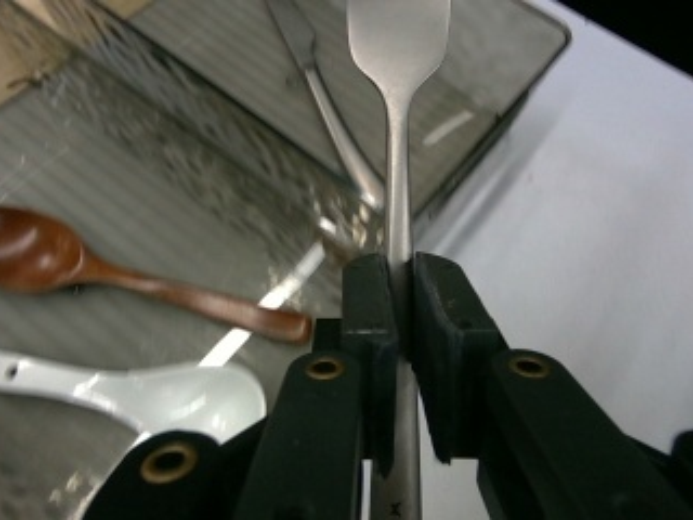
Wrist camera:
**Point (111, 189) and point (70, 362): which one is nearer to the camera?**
Point (70, 362)

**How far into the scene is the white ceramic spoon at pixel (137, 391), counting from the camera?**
About 21.2cm

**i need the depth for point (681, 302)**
About 27.1cm

